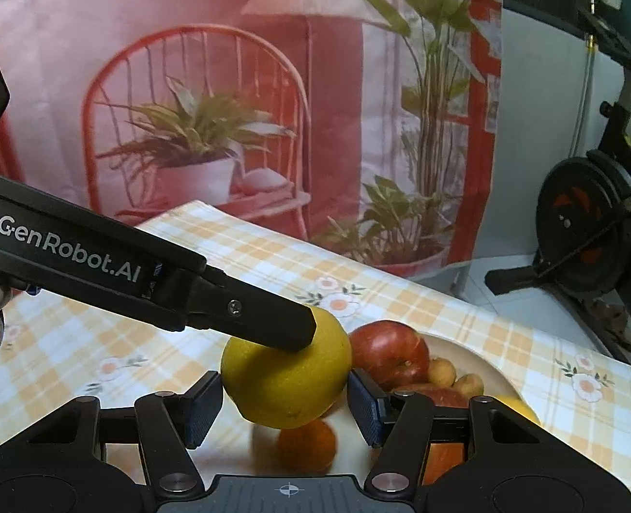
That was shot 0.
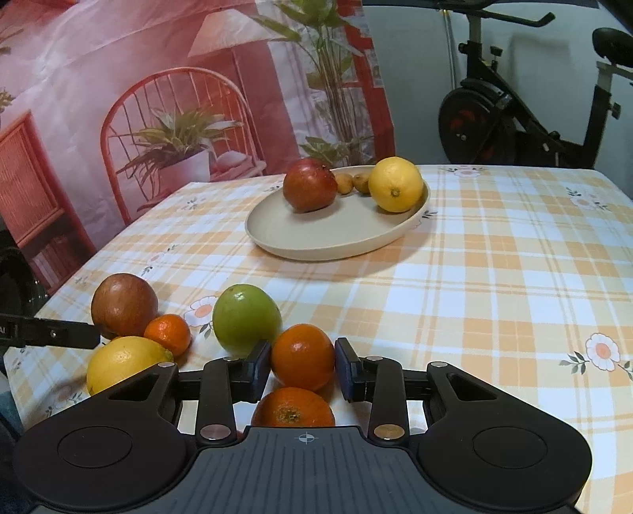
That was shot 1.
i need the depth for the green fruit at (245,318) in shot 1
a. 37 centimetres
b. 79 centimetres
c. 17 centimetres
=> c.
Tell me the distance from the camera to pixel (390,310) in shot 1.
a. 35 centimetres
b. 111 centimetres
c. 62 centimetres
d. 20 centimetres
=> d.
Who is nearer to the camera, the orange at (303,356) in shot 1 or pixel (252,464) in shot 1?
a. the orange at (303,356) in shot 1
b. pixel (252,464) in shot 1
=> b.
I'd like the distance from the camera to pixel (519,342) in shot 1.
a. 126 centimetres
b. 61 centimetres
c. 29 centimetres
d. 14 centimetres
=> d.
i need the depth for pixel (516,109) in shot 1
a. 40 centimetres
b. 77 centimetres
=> b.
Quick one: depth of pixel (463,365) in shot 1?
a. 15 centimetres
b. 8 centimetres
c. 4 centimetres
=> a.
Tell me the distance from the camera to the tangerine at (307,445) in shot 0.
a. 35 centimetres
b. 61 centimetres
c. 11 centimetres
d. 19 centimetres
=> d.
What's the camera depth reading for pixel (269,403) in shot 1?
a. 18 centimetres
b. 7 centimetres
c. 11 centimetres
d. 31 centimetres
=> c.
